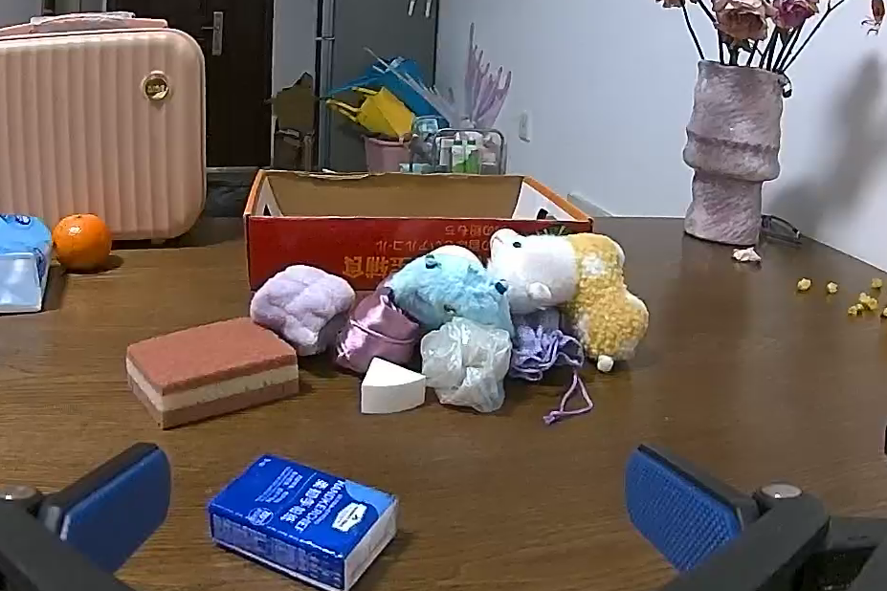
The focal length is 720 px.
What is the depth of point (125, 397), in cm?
44.8
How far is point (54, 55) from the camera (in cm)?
65.9
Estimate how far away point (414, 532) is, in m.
0.340
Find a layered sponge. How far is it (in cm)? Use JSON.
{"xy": [213, 370], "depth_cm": 42.7}
